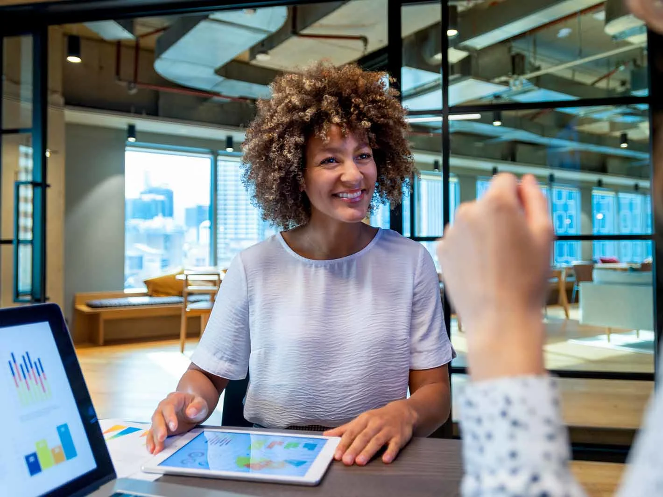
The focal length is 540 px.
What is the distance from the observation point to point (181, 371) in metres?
4.98

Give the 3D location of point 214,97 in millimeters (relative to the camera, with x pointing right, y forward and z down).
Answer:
(-1544, 7176, -1994)

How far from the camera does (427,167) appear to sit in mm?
2434

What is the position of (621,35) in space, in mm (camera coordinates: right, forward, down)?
(1279, 2398, -943)

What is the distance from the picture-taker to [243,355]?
1332mm

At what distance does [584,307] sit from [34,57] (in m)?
3.00

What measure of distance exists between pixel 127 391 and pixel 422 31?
11.0 feet

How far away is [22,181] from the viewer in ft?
9.05

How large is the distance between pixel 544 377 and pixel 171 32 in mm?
5182

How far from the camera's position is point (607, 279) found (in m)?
2.35

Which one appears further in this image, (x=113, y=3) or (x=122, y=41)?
(x=122, y=41)

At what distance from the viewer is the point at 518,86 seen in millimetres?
2463

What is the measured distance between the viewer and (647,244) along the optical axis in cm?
238

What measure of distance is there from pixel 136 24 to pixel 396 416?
619 centimetres

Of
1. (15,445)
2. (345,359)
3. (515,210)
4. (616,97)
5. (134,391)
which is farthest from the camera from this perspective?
(134,391)

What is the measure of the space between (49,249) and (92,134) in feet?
5.73

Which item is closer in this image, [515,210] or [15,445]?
[515,210]

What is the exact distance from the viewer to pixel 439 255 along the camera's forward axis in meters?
0.42

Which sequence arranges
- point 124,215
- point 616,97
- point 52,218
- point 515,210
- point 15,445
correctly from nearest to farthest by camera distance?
point 515,210 → point 15,445 → point 616,97 → point 52,218 → point 124,215

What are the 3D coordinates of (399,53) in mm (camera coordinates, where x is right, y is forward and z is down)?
(312, 2494, -895)

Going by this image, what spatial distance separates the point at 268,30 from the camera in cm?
431

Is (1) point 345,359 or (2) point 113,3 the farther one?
(2) point 113,3

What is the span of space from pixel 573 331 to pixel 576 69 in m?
1.20
